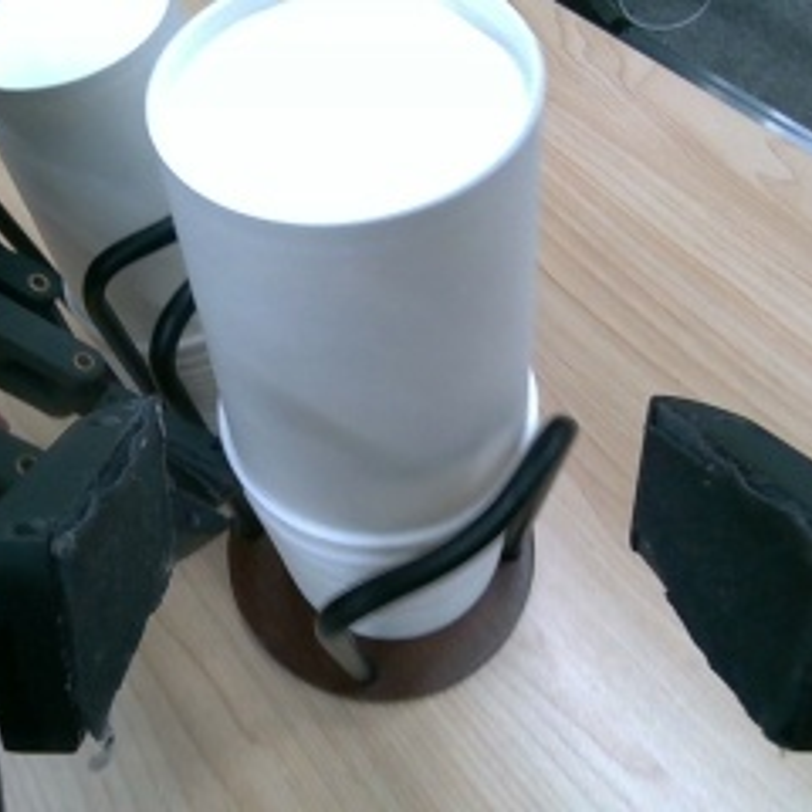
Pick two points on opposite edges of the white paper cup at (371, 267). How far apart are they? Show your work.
Real size ≈ 5.7 cm
Edge pixels: (187, 267), (532, 267)
Apparent size = 532 - 187 = 345 px
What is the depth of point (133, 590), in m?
0.082
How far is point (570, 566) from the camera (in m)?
0.260
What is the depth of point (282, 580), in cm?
25.7
